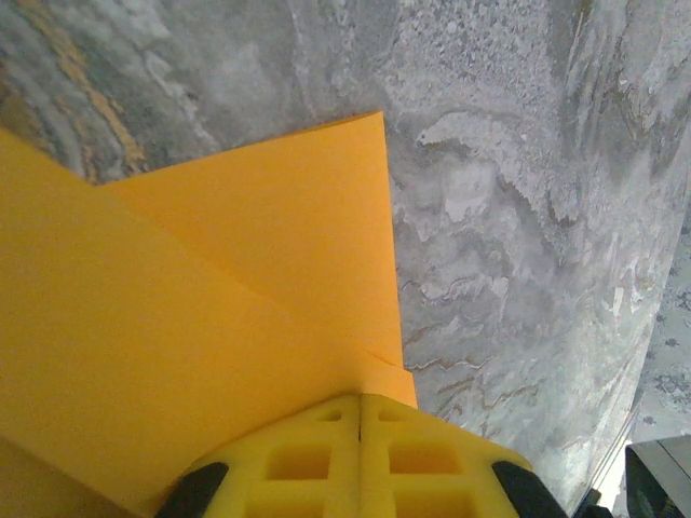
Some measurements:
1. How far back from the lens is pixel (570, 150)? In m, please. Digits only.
0.154
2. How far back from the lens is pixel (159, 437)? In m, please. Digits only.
0.062
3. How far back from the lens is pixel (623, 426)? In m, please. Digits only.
0.480
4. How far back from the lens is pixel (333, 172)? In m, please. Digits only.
0.073
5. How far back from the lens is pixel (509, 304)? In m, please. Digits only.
0.147
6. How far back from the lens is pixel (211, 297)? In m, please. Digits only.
0.063
